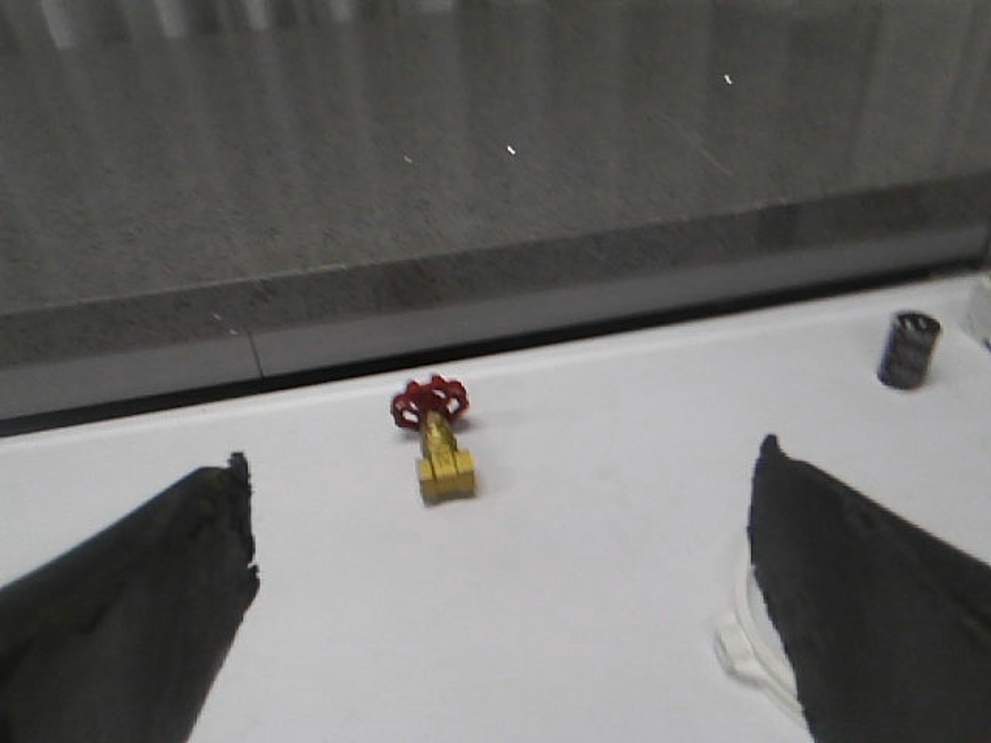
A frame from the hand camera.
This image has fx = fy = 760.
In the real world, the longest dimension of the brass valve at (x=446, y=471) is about 5.2 cm.
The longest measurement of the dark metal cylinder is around 5.3 cm.
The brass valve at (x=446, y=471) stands 2.7 cm high.
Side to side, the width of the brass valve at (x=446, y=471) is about 2.8 cm.
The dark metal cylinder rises 4.8 cm from the table.
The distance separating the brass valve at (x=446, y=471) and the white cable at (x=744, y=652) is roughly 18.8 cm.
